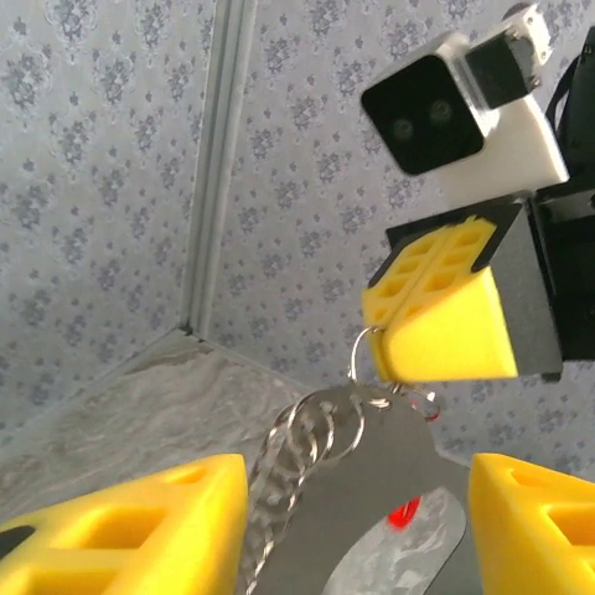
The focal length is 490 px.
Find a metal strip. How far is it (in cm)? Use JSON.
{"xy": [233, 31], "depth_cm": 68.9}
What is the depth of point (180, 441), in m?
0.67
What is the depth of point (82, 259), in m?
0.62
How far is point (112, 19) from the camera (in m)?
0.53
